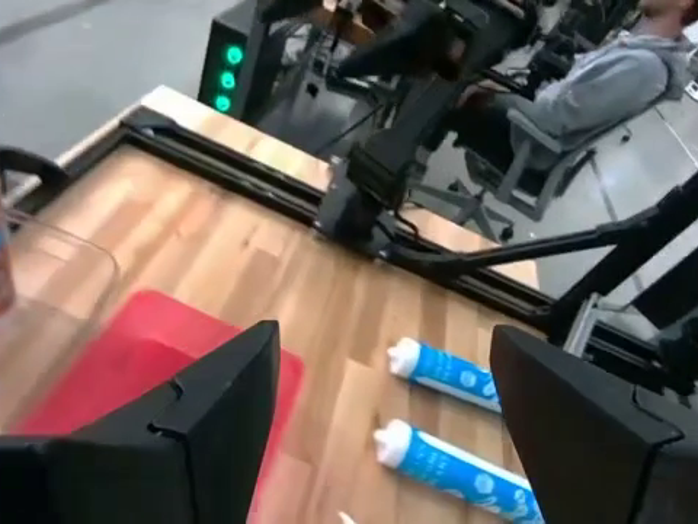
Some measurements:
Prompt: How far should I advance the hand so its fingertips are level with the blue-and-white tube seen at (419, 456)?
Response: I'd say 11.6 inches.

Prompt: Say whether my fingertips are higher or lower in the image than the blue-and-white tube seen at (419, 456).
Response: The fingertips are higher in the image.

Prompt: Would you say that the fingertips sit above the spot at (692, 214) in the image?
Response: No.

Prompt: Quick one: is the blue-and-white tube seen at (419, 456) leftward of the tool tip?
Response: no

